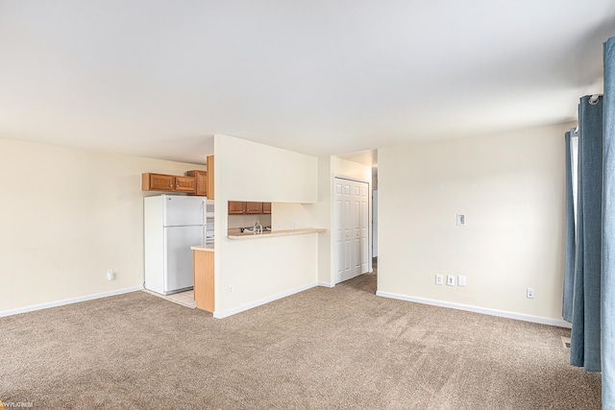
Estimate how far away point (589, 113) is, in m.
2.163
